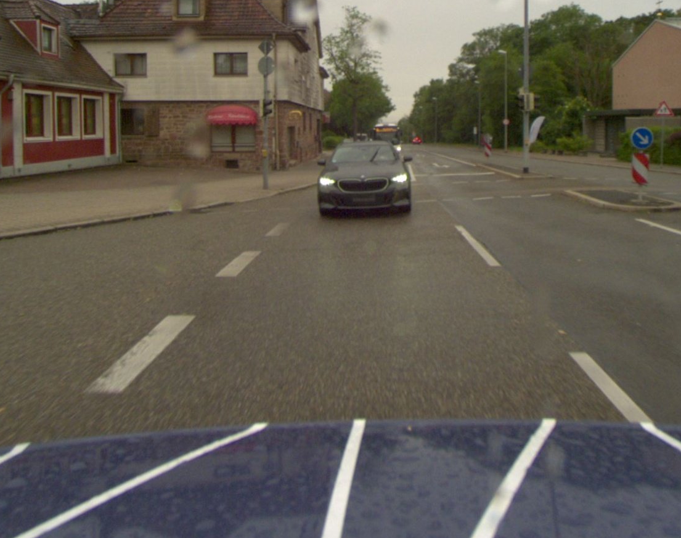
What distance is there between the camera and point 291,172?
25.4 metres

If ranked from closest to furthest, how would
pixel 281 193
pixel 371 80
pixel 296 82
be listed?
pixel 281 193, pixel 296 82, pixel 371 80

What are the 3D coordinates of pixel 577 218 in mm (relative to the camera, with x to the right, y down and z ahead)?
(4649, -991, 10898)

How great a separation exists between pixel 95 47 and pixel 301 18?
10.9 metres

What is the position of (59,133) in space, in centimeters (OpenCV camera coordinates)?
(-1057, -509, 2087)

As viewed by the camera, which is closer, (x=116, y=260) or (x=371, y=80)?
(x=116, y=260)

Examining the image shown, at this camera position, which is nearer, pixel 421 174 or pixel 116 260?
pixel 116 260

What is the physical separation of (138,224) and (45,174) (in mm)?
10215

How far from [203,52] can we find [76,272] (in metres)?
19.2

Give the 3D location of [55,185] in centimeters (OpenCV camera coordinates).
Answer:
(-862, -256, 1713)

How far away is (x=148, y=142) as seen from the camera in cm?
2552

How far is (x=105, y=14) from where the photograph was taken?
27571mm

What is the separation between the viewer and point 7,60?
17.7 metres

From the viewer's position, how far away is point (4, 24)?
19109 millimetres

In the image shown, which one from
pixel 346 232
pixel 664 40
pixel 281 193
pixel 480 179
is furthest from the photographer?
pixel 664 40

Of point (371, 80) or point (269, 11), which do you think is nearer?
point (269, 11)

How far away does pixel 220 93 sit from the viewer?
2454 centimetres

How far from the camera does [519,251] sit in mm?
8232

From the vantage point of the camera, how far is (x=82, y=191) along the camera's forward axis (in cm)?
1625

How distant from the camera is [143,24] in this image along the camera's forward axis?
24273mm

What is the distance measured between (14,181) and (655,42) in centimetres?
5167

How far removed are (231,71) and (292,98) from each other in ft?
10.0

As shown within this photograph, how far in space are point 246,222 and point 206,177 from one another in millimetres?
10073
